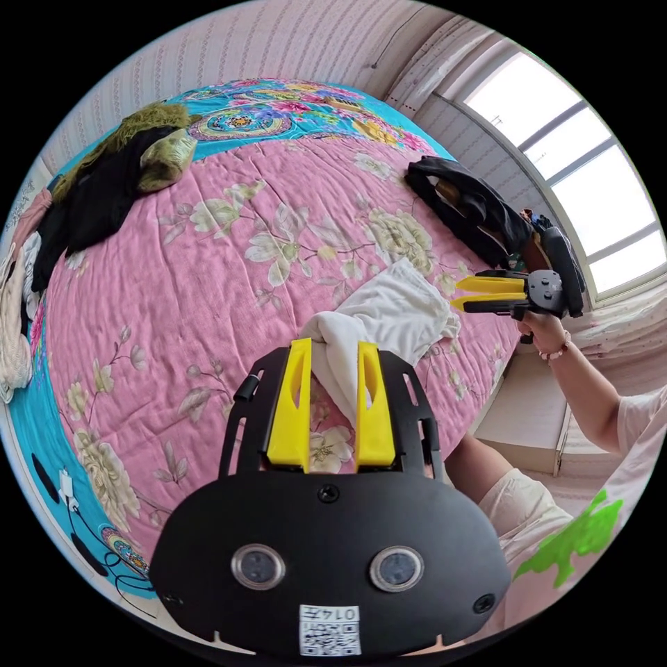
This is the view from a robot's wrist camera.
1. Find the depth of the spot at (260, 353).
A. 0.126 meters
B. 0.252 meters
B.
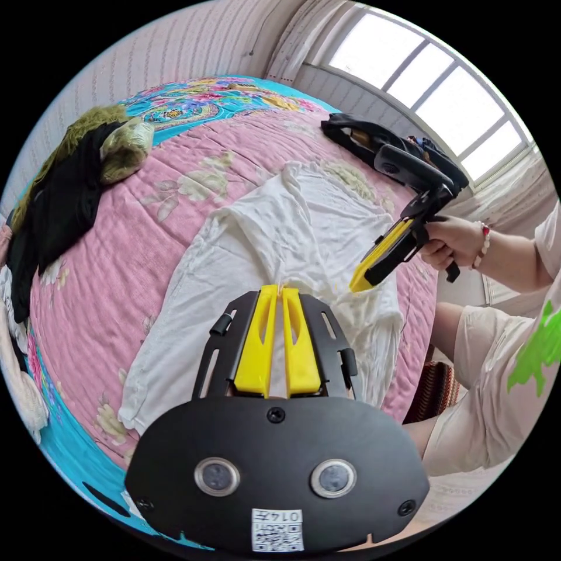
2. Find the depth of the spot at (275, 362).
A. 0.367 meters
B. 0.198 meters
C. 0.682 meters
B.
